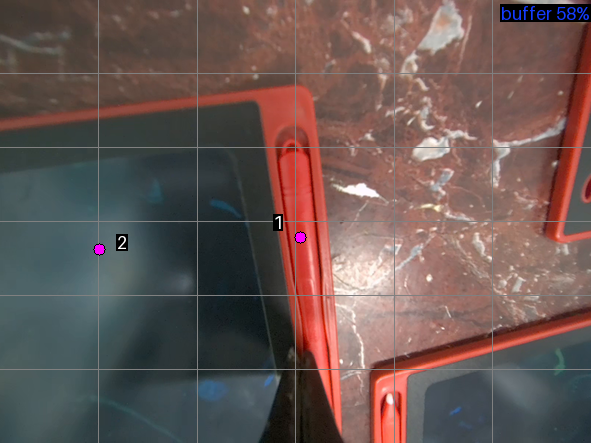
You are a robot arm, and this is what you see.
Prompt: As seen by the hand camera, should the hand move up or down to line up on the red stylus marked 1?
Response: up

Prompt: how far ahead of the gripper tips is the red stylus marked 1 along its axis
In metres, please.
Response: 0.009

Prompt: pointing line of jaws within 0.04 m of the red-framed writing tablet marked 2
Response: no

